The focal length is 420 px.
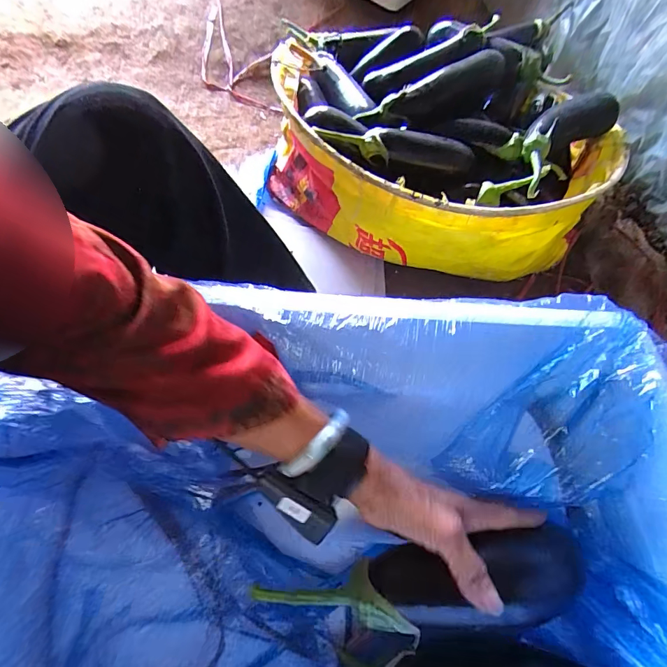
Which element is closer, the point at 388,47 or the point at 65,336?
the point at 65,336

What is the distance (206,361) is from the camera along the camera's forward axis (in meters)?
0.259

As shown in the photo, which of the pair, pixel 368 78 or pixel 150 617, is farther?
pixel 368 78

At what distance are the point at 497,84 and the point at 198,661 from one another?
0.943 metres

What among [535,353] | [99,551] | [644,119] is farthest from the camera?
[644,119]

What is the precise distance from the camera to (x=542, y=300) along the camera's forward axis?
35.6 centimetres

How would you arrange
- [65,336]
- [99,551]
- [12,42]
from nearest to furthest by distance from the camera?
[65,336] → [99,551] → [12,42]

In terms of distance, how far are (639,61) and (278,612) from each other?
1025 millimetres

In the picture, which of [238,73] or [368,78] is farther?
[238,73]

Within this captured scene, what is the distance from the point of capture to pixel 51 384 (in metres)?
0.287

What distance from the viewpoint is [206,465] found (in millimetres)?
436

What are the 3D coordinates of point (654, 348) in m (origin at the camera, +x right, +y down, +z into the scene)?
(0.266, 0.012, 0.348)

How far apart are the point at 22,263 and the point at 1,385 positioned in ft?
0.427

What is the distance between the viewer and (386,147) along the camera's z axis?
0.637 meters

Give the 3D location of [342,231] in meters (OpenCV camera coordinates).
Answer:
(0.015, -0.179, 0.736)

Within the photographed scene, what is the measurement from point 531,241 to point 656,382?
0.389 metres

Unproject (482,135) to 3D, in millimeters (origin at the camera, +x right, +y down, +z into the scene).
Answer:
(243, -322, 683)

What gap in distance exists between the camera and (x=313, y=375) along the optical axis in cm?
34.0

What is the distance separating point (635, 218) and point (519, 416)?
2.269 ft

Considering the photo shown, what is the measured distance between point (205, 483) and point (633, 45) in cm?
101.6

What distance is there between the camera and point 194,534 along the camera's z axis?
1.389ft

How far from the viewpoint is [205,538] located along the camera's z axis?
42.4 centimetres

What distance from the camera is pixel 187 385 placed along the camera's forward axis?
0.253 metres
